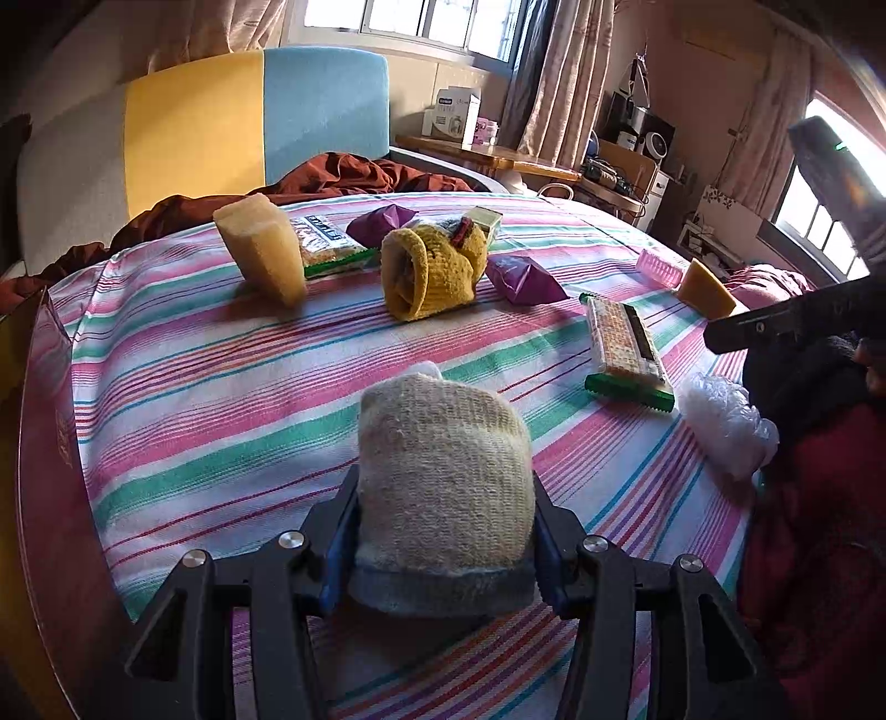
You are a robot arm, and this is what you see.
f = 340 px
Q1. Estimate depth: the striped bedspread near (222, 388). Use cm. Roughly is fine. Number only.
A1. 14

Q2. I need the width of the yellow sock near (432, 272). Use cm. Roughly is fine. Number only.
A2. 7

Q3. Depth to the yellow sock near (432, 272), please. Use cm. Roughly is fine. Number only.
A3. 19

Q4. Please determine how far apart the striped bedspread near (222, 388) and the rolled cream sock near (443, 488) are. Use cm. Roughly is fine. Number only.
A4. 13

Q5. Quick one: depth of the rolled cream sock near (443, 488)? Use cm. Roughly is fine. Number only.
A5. 8

